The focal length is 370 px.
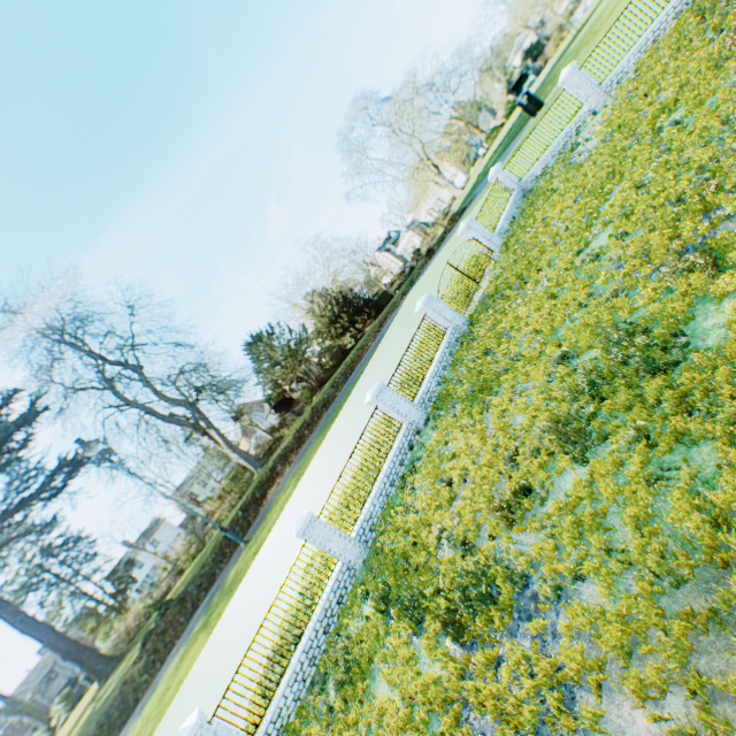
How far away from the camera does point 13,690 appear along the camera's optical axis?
4531cm

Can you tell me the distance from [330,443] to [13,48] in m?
56.5

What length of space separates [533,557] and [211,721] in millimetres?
10033

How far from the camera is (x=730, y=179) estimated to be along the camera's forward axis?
6.34m

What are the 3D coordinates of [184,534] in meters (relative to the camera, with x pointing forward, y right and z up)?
(58.81, -29.31, -26.56)

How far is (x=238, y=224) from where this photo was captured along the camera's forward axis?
2307 inches

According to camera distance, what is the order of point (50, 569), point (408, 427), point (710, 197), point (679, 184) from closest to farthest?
point (710, 197) → point (679, 184) → point (408, 427) → point (50, 569)

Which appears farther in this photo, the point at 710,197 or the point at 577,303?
the point at 577,303

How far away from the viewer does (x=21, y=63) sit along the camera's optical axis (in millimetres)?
41938

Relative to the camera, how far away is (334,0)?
46688 mm

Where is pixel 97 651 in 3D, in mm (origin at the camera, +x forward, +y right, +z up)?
(50250, -36981, -38708)

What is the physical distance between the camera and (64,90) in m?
44.6

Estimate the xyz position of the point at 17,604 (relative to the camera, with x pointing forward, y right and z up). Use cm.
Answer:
(4778, -4547, -3068)

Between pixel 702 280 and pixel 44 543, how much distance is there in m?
71.7

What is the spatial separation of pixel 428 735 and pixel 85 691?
6808 cm

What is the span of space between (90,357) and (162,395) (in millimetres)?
11147

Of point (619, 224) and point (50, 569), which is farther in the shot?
point (50, 569)

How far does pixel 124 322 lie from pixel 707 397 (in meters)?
66.6

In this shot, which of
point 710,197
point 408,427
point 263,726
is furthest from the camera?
point 408,427

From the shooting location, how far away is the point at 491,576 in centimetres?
617

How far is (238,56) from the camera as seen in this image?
48.6 m

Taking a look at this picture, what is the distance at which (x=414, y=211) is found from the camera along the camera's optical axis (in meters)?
60.2

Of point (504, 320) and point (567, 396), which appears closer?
point (567, 396)
